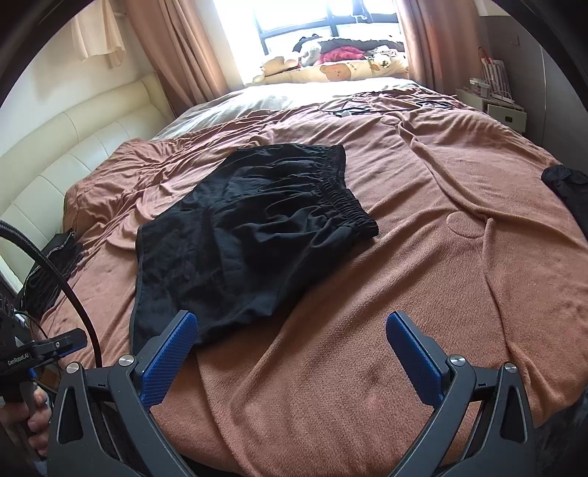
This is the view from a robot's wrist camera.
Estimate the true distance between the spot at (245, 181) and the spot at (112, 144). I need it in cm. About 114.7 cm.
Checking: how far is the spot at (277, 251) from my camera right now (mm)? About 254 mm.
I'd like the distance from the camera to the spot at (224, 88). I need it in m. About 1.392 m.
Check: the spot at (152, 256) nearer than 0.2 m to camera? No.
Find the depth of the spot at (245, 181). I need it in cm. About 39.9 cm.
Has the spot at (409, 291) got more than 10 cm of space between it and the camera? Yes.
